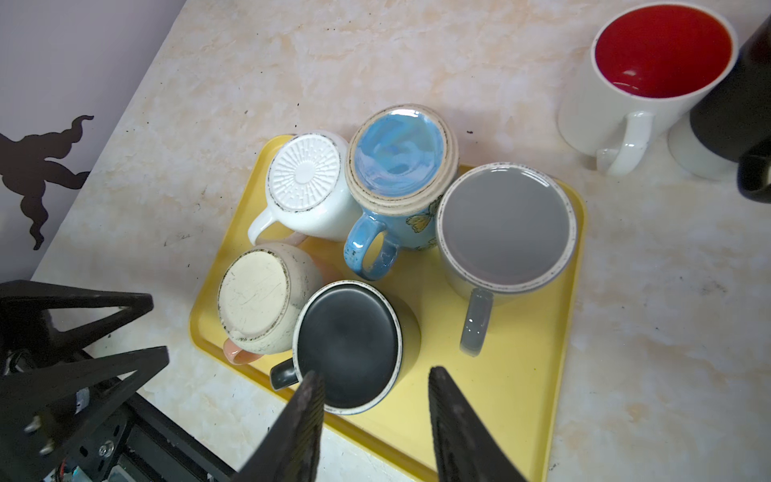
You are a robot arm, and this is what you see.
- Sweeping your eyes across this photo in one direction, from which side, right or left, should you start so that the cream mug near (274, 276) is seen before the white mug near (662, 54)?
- Left.
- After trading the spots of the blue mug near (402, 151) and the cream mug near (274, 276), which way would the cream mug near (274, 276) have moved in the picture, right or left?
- Right.
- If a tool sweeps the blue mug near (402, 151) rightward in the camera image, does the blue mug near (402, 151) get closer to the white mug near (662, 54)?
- Yes.
